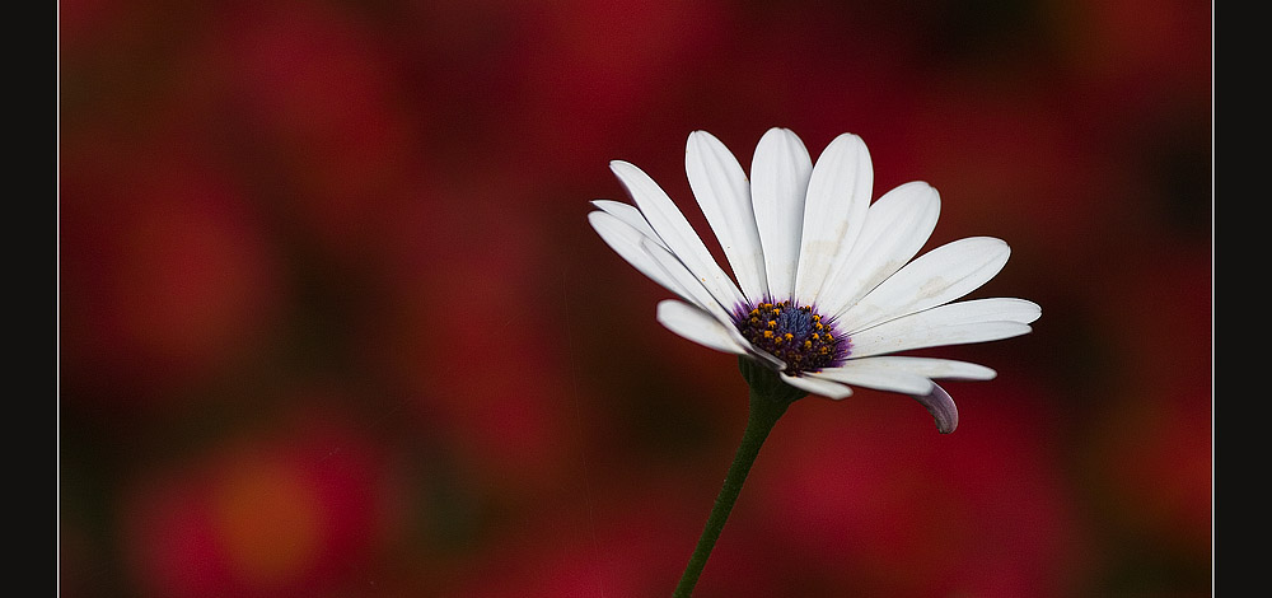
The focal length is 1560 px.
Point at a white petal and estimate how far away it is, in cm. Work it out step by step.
Location: (929, 333)
Edges: (850, 340), (1028, 326)
Size in the image = √((1028 − 850)² + (340 − 326)²) = 179 px
Actual size ≈ 2.1 cm
Depth = focal length × actual size / size in the image = 1560 × 2.1 / 179 = 18.3 cm
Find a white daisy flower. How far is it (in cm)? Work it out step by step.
Location: (813, 270)
Edges: (595, 201), (1027, 331)
Size in the image = √((1027 − 595)² + (331 − 201)²) = 451 px
Actual size ≈ 5.7 cm
Depth = focal length × actual size / size in the image = 1560 × 5.7 / 451 = 19.7 cm
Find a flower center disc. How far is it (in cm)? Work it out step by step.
Location: (793, 335)
Edges: (738, 313), (843, 356)
Size in the image = √((843 − 738)² + (356 − 313)²) = 113 px
Actual size ≈ 1.4 cm
Depth = focal length × actual size / size in the image = 1560 × 1.4 / 113 = 19.3 cm
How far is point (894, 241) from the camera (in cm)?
20.3
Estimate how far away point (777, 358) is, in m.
0.186
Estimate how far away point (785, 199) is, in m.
0.204
